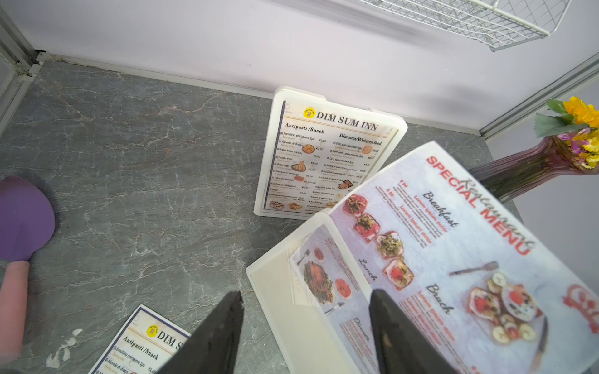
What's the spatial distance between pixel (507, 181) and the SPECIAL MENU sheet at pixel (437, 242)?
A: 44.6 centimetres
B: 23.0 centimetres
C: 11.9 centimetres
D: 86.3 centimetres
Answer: A
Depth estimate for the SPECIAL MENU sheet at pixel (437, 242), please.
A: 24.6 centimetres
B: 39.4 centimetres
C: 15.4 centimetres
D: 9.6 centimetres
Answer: C
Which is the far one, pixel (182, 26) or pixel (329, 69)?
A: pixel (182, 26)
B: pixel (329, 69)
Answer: B
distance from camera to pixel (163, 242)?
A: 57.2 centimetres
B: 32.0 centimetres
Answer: B
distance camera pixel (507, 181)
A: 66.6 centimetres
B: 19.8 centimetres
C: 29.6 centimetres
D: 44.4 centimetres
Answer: D
